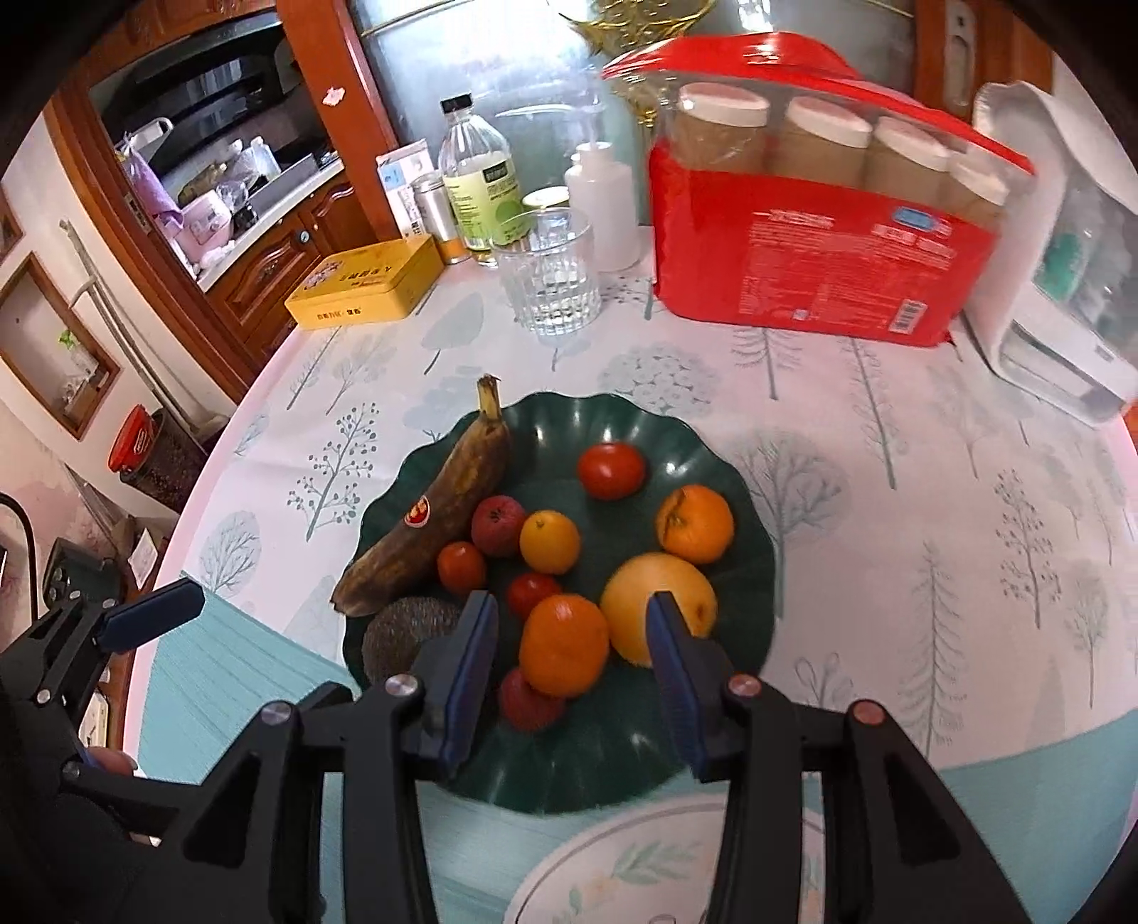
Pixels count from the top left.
Going from the yellow fruit seen at column 551, row 540 to the dark green scalloped plate seen at column 610, row 752 in camera left/right, up/down and forward/back terms: 0.028m to the right, 0.101m down and 0.033m back.
In image terms, the vertical direction the white plate seen at column 677, row 832 must move to reach the small orange fruit seen at column 562, row 652 is up.
